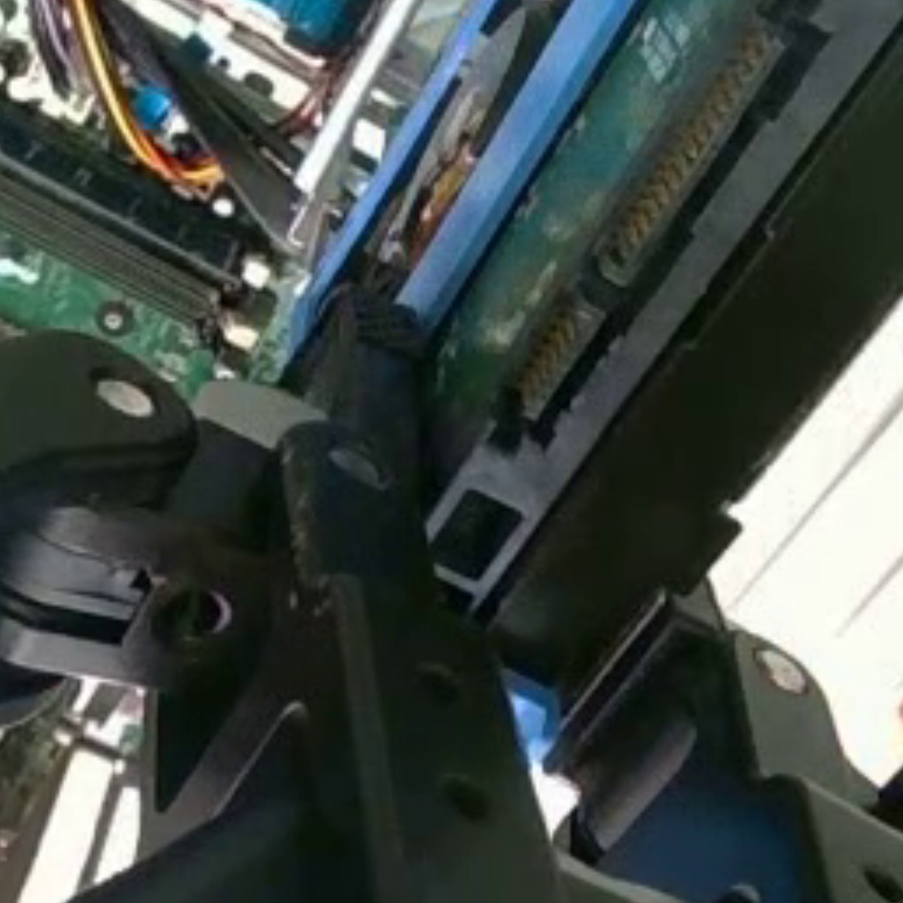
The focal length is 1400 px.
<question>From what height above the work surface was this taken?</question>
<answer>40.9 cm</answer>
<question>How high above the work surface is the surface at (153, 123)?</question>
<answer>4.9 cm</answer>
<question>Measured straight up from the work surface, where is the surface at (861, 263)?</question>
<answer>30.2 cm</answer>
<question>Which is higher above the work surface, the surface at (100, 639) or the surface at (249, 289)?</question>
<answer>the surface at (100, 639)</answer>
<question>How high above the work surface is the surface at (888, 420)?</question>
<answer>0.0 cm</answer>
